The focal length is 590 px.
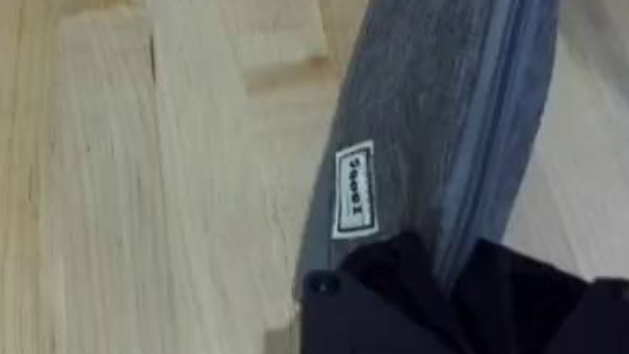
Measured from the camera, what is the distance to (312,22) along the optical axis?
0.320 m

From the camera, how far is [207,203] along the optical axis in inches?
10.71

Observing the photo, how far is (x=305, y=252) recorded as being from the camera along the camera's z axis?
0.825 ft

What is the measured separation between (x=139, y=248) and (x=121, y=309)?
0.090 ft

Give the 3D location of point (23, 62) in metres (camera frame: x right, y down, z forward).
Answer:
(-0.146, -0.057, 0.294)

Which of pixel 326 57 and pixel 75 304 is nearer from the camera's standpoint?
pixel 75 304

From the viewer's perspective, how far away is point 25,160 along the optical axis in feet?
0.894

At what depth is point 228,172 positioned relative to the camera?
27.9 cm

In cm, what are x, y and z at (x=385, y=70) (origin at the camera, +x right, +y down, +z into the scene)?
(2.7, -4.1, 23.5)

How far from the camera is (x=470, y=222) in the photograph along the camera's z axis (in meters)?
0.193

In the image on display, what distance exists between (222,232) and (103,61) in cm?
11.0

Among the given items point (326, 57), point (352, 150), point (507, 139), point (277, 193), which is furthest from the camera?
point (326, 57)

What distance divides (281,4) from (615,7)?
187 mm

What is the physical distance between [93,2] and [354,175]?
7.24 inches

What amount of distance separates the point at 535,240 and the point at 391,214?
10.6 centimetres

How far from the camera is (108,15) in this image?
31.1 cm

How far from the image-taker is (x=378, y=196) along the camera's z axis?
21.2 centimetres

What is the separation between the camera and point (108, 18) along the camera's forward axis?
0.310 metres

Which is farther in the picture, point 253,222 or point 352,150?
point 253,222

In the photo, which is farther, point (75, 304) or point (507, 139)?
point (75, 304)

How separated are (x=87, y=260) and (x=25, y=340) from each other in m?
0.041

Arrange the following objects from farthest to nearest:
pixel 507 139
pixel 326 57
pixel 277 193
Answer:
pixel 326 57 → pixel 277 193 → pixel 507 139

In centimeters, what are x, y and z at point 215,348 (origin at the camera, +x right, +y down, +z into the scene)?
(-4.1, 7.2, 24.5)
